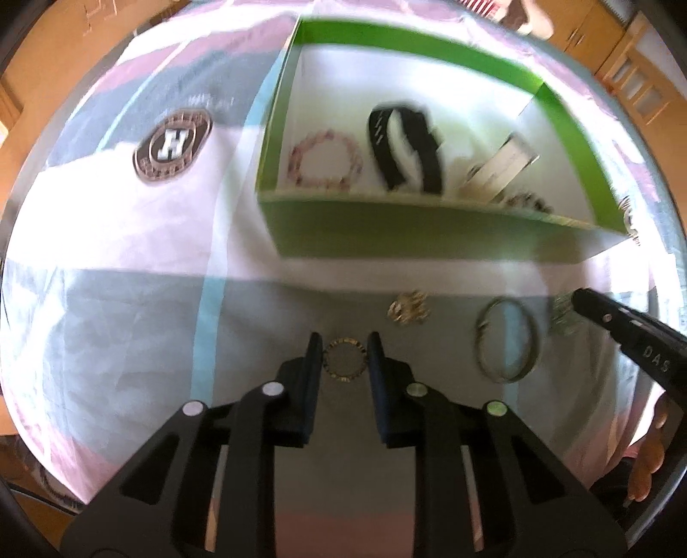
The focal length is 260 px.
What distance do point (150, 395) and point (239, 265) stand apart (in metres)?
0.110

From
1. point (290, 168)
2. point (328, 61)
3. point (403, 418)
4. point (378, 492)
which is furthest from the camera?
point (328, 61)

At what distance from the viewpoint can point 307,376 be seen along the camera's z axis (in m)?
0.087

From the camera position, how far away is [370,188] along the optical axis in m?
0.180

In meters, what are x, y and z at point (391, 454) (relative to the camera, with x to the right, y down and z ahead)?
(0.030, 0.111, 0.133)

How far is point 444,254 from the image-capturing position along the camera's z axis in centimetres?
16.1

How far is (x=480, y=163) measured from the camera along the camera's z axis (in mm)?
202

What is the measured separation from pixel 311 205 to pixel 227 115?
17.4cm

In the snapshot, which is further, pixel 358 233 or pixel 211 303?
pixel 211 303

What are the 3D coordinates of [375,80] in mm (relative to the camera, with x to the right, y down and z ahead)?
(33, -200, 220)

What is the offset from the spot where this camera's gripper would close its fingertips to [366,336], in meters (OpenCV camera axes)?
(0.014, 0.002, 0.023)

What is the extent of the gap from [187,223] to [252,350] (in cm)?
10.0

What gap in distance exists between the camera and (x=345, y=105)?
0.204 meters

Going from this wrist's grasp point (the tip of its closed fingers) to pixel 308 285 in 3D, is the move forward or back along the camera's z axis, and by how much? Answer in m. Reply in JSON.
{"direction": "forward", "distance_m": 0.028}

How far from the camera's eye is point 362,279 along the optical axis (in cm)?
16.3

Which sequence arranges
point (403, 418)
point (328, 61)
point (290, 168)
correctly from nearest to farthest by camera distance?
point (403, 418) → point (290, 168) → point (328, 61)

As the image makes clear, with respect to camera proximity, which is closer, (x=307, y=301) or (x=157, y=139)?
(x=307, y=301)

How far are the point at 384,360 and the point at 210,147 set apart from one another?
0.203 meters

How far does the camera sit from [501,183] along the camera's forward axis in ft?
0.446

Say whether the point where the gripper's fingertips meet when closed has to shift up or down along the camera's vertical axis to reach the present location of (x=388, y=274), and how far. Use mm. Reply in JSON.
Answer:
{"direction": "up", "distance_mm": 34}

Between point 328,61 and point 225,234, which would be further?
point 328,61

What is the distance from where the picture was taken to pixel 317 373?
0.309 ft

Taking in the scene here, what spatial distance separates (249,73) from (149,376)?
0.979 ft

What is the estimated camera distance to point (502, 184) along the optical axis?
13.6 centimetres

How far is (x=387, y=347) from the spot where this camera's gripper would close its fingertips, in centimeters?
3.6

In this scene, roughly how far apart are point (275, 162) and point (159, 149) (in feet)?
0.507

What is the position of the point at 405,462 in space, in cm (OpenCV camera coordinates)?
(3.9, 11.9, 13.2)
